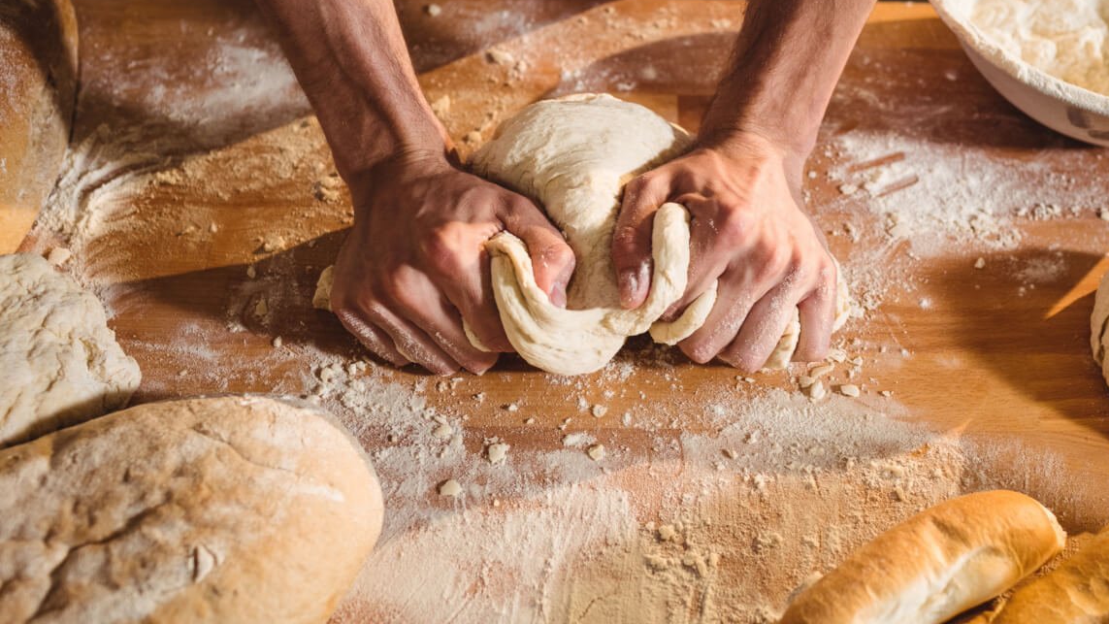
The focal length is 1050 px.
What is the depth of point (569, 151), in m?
0.687
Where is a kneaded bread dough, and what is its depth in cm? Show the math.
Pixel: (586, 213)
Edge pixels: (541, 102), (635, 333)
Size in the image = sqrt((635 - 541)**2 + (333 - 102)**2) = 249 px
Physical size ~ 15.7 cm
Distance from the camera = focal length * physical size / size in the image = 1050 * 15.7 / 249 = 66.2 cm
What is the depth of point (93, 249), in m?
0.748
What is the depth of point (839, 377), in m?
0.709
